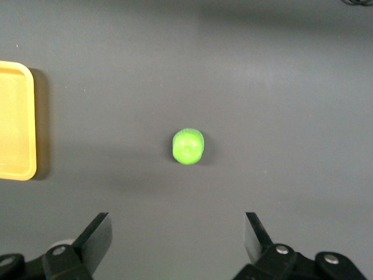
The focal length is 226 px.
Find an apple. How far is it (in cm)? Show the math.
Position in the image: (187, 147)
Endpoints: (187, 128), (187, 164)
Apparent span = 164 − 128 = 36 px
Actual span ≈ 7.6 cm
Depth = focal length × actual span ÷ apparent span = 226 × 7.6 ÷ 36 = 47.7 cm
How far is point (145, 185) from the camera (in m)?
0.541
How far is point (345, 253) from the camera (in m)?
0.556
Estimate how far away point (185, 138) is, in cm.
45.0
